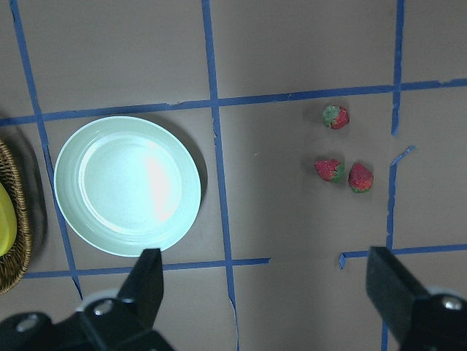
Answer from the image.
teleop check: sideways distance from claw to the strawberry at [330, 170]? Something like 3.9 inches to the right.
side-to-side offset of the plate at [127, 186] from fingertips 6.9 inches to the left, approximately.
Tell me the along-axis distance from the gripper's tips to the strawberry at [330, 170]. 11.5 inches from the fingertips.
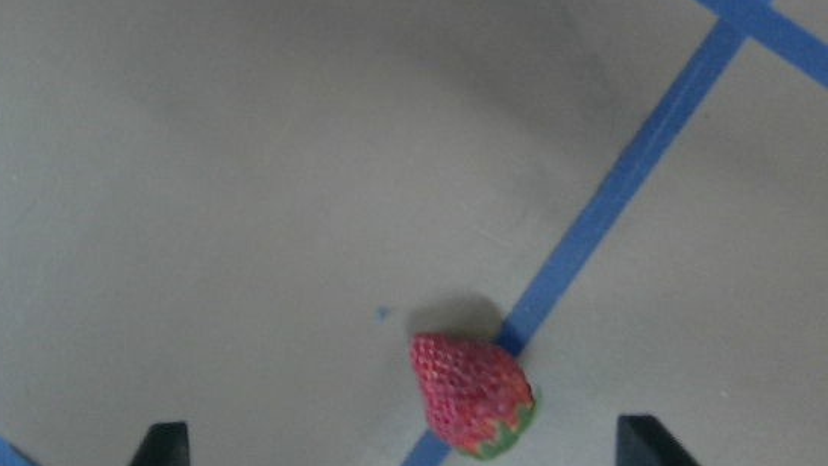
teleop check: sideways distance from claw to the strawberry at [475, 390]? Something like 0.9 inches to the right.
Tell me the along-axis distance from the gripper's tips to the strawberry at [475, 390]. 1.2 inches from the fingertips.
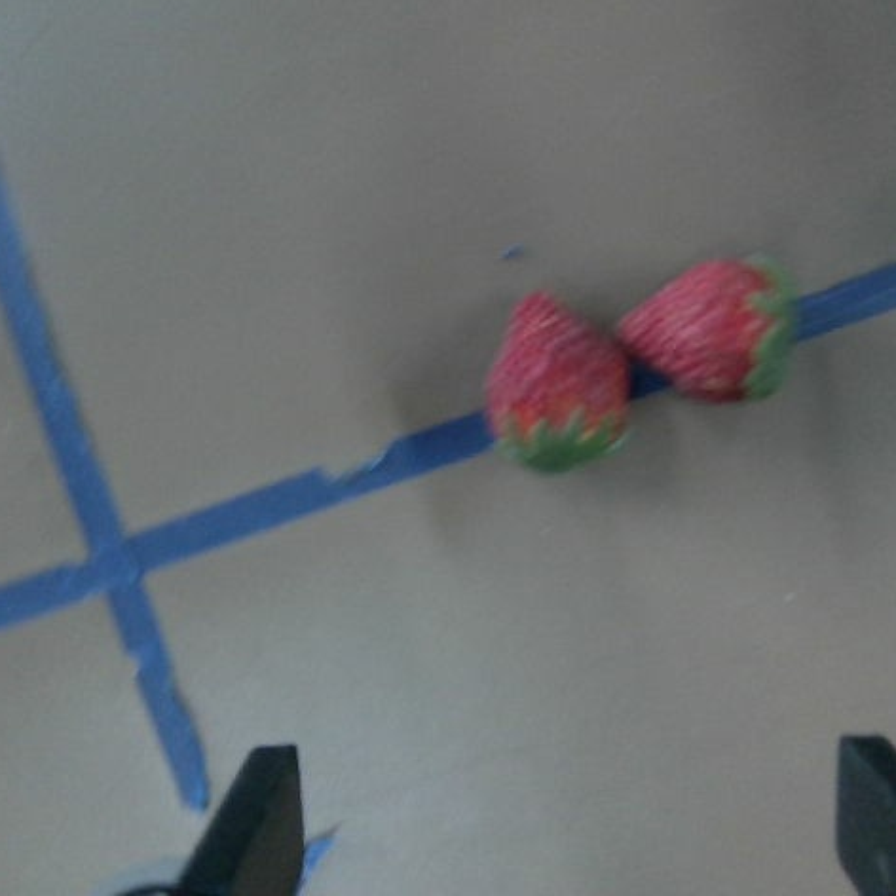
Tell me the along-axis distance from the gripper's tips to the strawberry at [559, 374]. 1.1 inches from the fingertips.
